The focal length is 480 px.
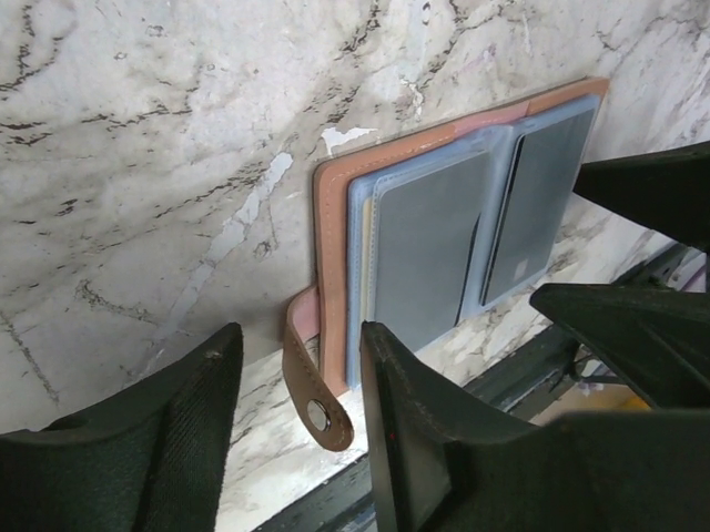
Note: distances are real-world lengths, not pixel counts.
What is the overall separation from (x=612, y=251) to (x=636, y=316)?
209 millimetres

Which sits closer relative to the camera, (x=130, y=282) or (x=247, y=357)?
(x=130, y=282)

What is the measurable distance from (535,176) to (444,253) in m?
0.058

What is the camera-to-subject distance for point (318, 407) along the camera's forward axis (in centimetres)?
15.1

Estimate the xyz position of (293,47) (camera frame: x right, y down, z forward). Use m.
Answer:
(-0.015, -0.053, 0.117)

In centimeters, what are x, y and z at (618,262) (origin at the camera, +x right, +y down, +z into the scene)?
(20.6, -0.3, 38.9)

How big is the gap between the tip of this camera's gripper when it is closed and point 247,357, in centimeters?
2.3

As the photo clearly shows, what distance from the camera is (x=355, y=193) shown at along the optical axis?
0.147m

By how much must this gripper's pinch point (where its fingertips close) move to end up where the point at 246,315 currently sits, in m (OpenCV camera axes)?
(-0.017, -0.005, 0.000)

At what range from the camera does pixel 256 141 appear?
4.81 inches

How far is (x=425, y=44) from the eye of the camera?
14.6 cm

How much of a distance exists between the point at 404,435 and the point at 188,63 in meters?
0.087

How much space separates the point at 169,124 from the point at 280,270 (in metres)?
0.058

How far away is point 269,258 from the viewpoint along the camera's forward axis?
144 mm

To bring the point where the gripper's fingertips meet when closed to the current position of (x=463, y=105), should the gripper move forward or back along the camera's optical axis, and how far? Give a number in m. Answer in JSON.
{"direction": "forward", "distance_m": 0.023}

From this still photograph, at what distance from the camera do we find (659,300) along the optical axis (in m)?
0.177

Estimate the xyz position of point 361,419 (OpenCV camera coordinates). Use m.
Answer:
(0.003, 0.074, 0.231)

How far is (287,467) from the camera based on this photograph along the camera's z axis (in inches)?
8.21

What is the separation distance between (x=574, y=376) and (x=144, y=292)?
429mm

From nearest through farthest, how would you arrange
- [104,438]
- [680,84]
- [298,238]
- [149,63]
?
1. [104,438]
2. [149,63]
3. [298,238]
4. [680,84]

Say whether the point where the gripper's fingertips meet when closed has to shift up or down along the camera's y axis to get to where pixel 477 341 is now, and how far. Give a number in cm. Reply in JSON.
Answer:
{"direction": "down", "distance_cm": 2.3}

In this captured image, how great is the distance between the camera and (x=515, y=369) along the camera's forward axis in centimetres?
34.8

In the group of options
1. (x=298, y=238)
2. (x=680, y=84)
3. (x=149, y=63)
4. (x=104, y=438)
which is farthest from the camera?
(x=680, y=84)

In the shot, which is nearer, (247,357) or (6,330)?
(6,330)

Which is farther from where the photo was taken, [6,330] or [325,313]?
[325,313]

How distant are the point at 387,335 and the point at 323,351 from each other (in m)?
0.055

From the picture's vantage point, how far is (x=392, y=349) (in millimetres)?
115
